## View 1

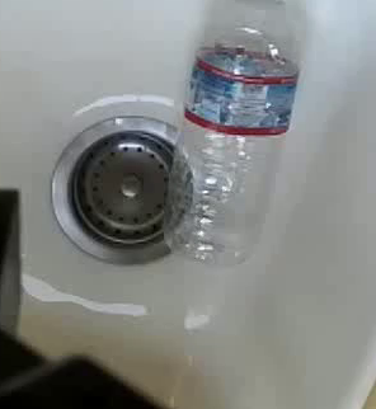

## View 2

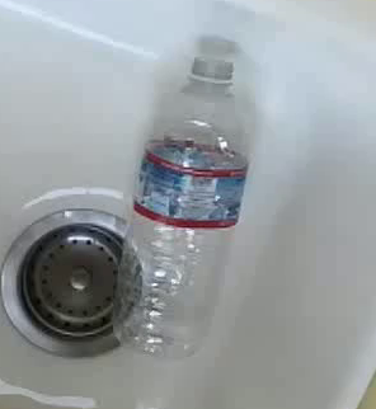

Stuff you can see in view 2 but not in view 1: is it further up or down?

up

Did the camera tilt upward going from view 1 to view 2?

yes

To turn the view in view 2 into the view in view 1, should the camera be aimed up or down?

down

